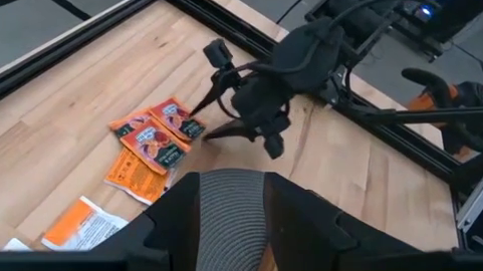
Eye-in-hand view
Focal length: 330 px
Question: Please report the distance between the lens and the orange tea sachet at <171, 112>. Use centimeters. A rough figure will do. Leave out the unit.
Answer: 50

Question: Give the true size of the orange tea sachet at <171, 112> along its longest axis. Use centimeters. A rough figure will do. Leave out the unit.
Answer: 7

